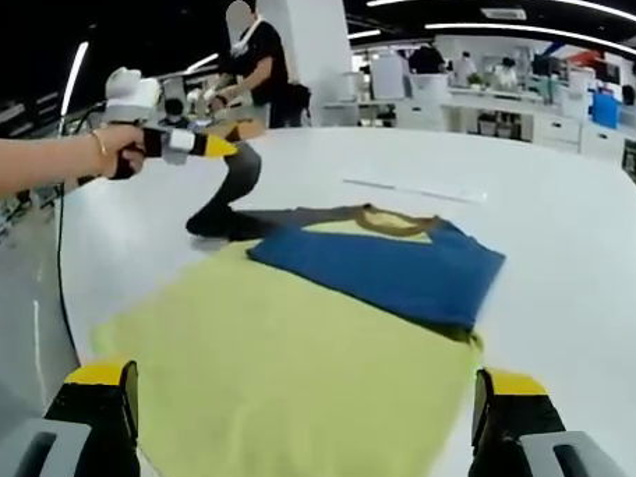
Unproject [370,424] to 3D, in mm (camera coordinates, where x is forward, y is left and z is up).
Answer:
(179, -39, -133)

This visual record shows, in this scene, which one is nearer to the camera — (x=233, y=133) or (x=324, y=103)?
(x=233, y=133)

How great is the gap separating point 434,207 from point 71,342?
1.895 feet

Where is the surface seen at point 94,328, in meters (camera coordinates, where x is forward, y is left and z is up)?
(0.288, 0.285, -0.119)

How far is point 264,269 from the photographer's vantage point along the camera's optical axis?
369 millimetres

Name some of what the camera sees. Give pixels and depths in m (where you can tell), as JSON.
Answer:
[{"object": "person", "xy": [260, 55], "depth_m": 1.358}, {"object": "shirt", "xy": [315, 360], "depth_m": 0.238}, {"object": "dark sleeve", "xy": [225, 200]}, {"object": "white counter", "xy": [594, 276]}]

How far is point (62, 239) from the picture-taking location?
1.924 feet

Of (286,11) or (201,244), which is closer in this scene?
(201,244)

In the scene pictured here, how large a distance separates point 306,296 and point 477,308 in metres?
0.179

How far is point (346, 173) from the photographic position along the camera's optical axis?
670mm

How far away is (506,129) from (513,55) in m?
2.358

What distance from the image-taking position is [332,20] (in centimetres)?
265.1

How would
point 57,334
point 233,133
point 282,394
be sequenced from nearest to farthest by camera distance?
point 282,394 → point 57,334 → point 233,133

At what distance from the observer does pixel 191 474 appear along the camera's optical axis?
0.146 metres

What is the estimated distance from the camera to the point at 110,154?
0.884 ft

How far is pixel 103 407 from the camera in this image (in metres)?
0.060

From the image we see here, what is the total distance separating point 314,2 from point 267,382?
3418 millimetres

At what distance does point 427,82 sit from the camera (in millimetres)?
2105
